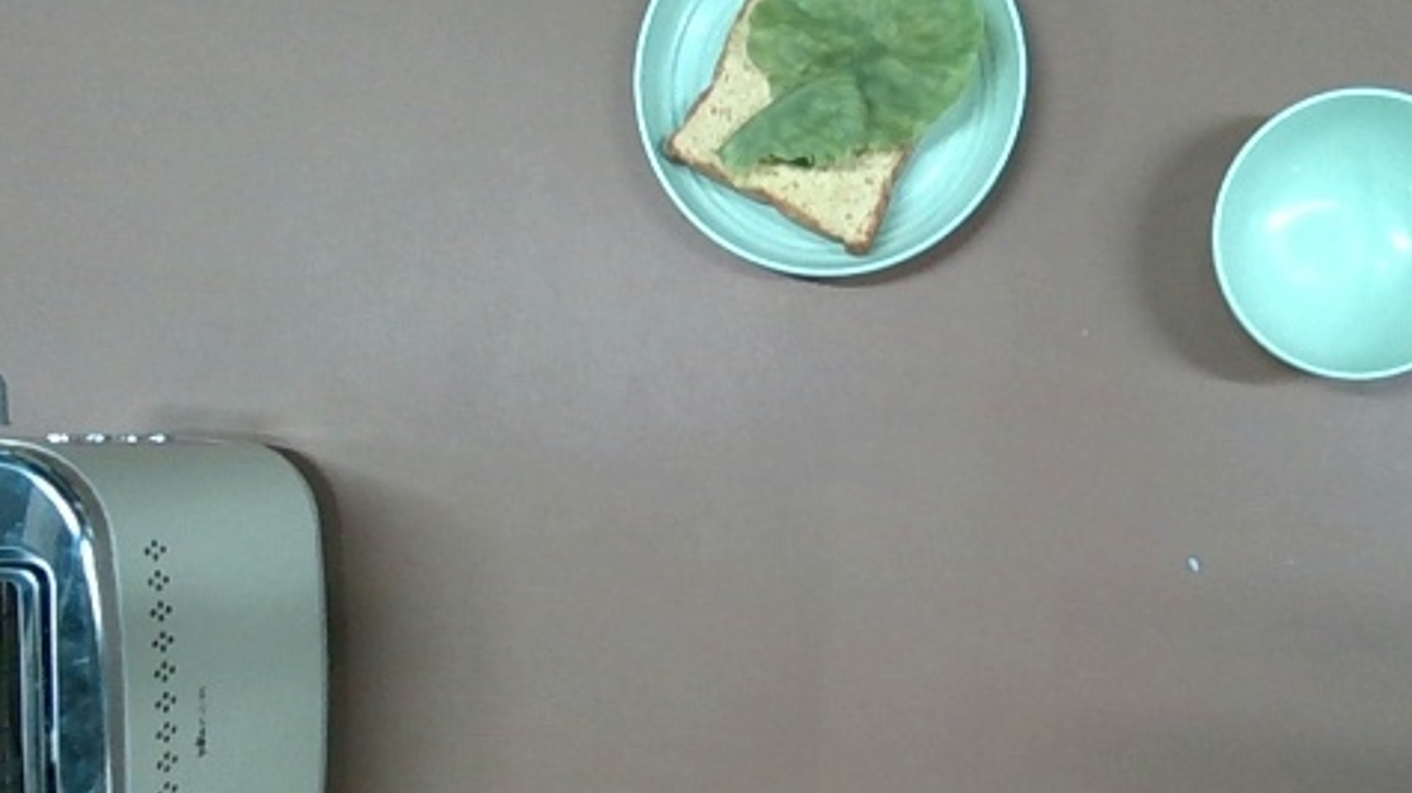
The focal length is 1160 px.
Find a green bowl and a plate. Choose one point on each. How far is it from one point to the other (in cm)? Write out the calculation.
Green bowl: pixel (1362, 227), depth ≈ 57.9 cm
Plate: pixel (961, 158), depth ≈ 59.2 cm
Offset across the image ≈ 20.5 cm
Depth offset = 59.2 - 57.9 = 1.3 cm
Total distance = √(offset across the image² + depth offset²) = √(20.5² + 1.3²) = 20.5 cm
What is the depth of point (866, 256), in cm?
59.8
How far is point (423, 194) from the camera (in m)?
0.63
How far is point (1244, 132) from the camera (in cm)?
59.2
